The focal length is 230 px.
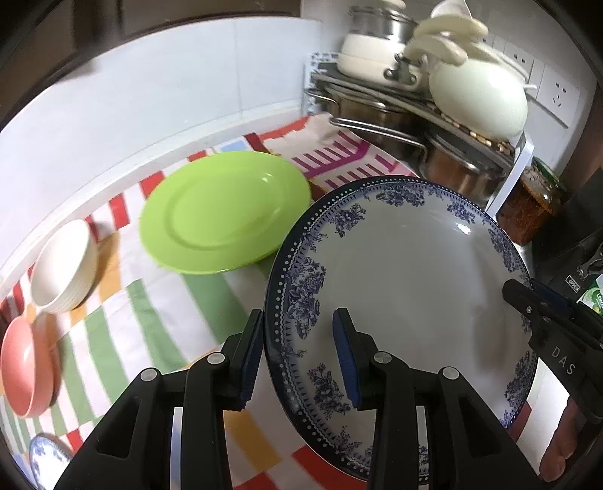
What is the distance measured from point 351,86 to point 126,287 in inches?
15.95

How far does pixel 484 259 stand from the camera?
0.148 m

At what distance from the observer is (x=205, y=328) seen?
18.2 centimetres

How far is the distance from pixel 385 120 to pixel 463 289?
0.276 metres

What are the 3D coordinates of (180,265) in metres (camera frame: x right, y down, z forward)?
(-0.112, 0.009, 0.200)

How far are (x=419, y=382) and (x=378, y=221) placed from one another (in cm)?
11.3

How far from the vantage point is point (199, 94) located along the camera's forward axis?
0.864 feet

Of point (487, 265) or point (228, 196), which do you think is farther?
point (228, 196)

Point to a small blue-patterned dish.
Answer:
(49,460)

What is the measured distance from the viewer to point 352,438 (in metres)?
0.083

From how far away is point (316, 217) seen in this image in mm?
140

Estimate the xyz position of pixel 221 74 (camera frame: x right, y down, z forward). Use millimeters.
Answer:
(-119, -279, 258)

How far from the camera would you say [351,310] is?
12.5 cm

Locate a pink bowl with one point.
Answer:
[25, 373]

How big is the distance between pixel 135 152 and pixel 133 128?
0.040m

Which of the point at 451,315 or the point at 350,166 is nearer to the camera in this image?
the point at 451,315

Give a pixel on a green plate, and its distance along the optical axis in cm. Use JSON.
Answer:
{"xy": [226, 211], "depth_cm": 25.9}

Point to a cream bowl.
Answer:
[64,268]

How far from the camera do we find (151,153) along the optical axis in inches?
10.79

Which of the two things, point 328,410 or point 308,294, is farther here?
point 308,294

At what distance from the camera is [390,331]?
5.07 inches
